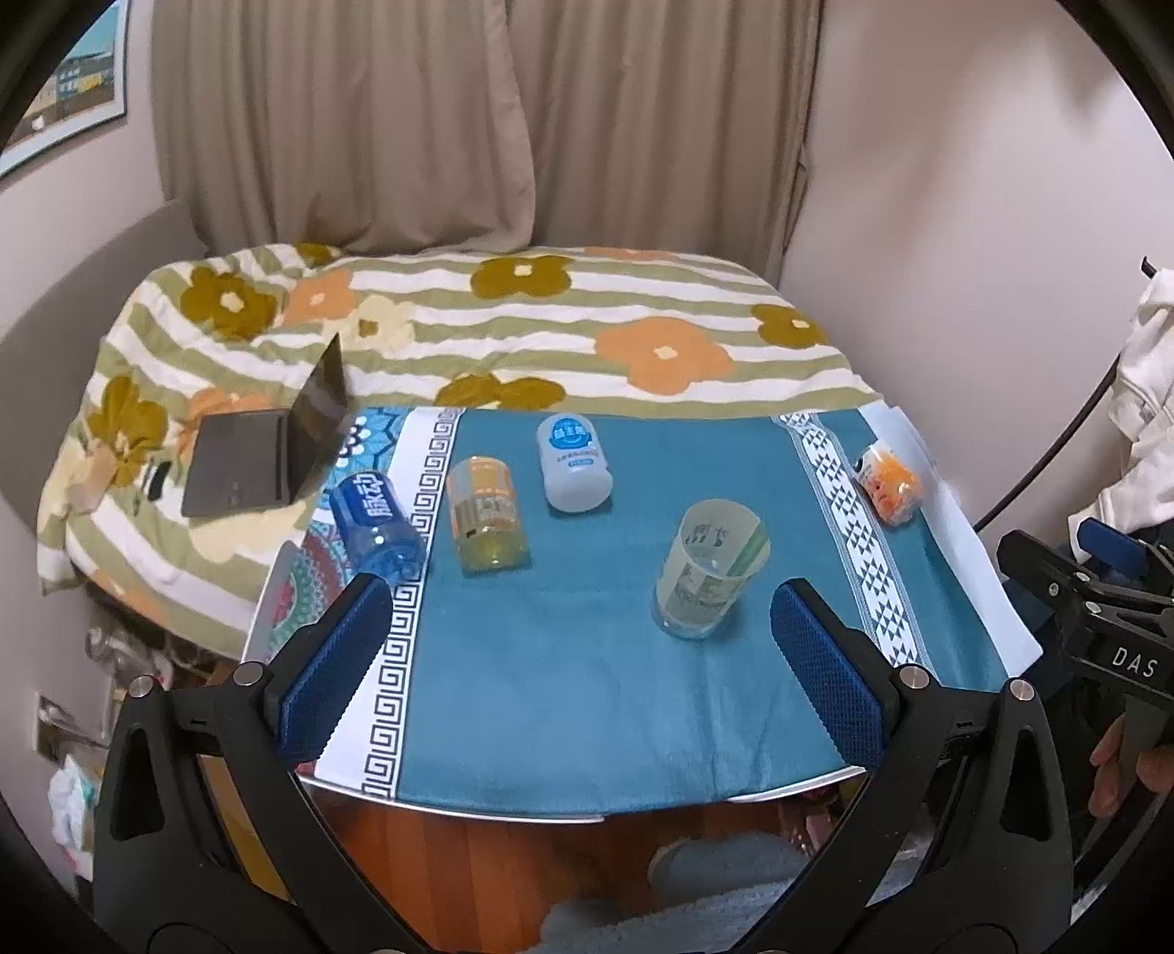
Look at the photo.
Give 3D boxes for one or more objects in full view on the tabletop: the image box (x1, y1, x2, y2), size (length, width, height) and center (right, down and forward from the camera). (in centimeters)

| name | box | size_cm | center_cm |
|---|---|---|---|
| clear plastic cup | [655, 499, 770, 639] | [6.5, 6.4, 10.1] | [8.6, 7.8, 32.1] |
| yellow drink bottle | [446, 456, 530, 574] | [7.6, 5.5, 5.9] | [-8.4, 3.7, 37.0] |
| white plastic bottle | [536, 413, 613, 513] | [7.3, 5.7, 6.1] | [-1.5, -0.8, 41.5] |

